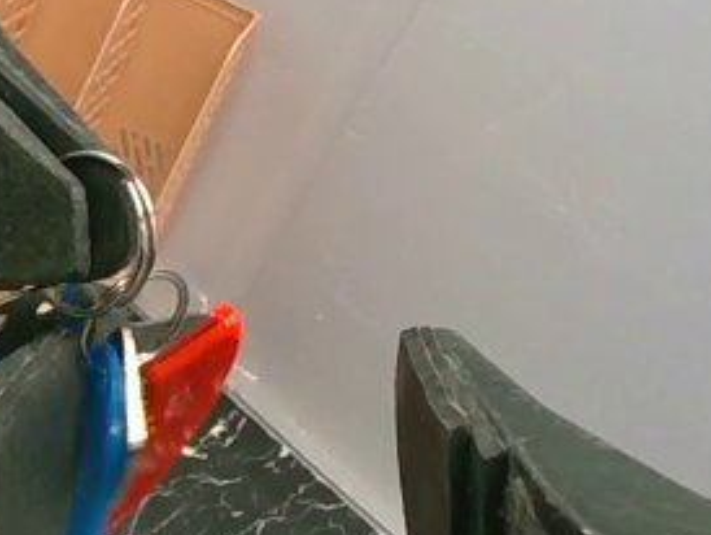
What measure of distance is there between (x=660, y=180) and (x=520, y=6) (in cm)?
14.8

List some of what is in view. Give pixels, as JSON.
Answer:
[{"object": "red fob", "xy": [185, 383]}, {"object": "blue-headed key", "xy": [86, 479]}]

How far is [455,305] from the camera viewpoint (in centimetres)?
75.8

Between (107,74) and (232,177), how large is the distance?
140mm

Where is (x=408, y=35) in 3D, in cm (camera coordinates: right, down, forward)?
(3.7, -16.7, 73.1)

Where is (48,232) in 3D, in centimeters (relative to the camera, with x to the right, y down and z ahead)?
(-4.1, -0.5, 13.2)

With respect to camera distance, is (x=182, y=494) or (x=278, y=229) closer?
(x=182, y=494)

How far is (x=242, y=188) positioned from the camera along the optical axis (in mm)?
827

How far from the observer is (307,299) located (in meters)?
0.818

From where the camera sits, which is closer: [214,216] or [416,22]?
[416,22]

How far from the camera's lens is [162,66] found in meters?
0.782

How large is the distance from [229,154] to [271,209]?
58mm

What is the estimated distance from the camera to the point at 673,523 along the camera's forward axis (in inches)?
2.83

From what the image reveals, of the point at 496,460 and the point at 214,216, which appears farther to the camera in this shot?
the point at 214,216

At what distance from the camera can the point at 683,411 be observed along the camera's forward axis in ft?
2.287

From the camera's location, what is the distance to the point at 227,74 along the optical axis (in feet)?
2.383

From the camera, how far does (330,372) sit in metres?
0.822

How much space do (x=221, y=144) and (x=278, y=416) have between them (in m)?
0.227
